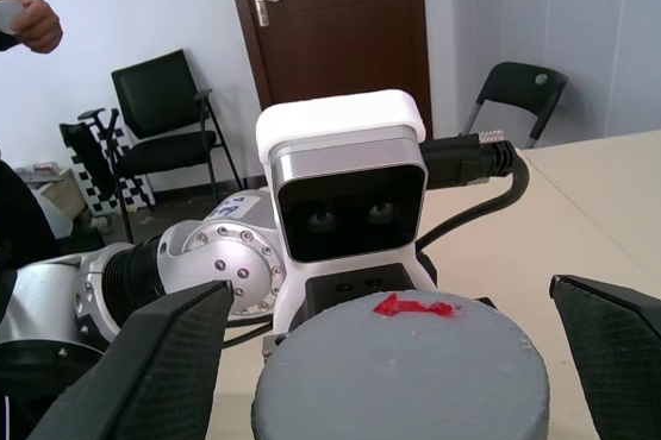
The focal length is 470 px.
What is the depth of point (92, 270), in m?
0.247
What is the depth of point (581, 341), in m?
0.090
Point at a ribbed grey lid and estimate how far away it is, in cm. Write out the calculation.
Location: (403, 421)
Opposite edges: (256, 414), (547, 414)
Apparent size = 547 - 256 = 291 px
Real size ≈ 4.5 cm
Depth = focal length · real size / apparent size = 470 · 4.5 / 291 = 7.3 cm
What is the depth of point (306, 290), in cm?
15.6
